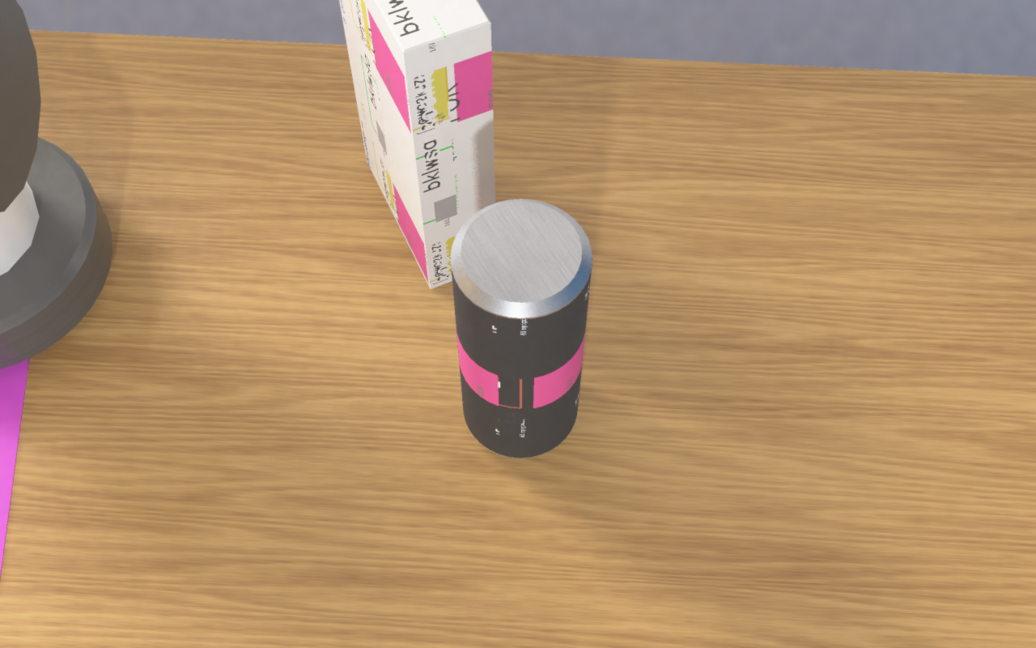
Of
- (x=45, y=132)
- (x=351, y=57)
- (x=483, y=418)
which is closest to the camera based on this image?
(x=483, y=418)

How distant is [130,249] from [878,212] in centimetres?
37.9

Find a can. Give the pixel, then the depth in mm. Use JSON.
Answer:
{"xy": [520, 324], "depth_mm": 452}

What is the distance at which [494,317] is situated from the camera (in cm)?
45.2

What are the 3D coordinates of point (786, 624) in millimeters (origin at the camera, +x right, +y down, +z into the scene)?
(114, 127, 524)

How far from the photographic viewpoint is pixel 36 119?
54.0 centimetres

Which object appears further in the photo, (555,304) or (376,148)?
(376,148)

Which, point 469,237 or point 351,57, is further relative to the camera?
point 351,57

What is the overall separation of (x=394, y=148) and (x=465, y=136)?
1.91 inches

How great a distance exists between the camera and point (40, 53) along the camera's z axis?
683 mm

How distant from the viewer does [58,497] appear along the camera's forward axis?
0.552 m

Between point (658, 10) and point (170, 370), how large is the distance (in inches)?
18.40

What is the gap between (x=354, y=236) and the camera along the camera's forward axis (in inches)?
24.51

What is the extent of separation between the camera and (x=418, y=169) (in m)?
0.523

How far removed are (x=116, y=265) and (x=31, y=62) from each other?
4.64 inches

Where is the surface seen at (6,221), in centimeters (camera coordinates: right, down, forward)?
(-22.9, -4.6, 55.4)

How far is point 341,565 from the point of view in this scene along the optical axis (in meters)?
0.536

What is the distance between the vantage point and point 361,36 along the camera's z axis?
1.731 feet
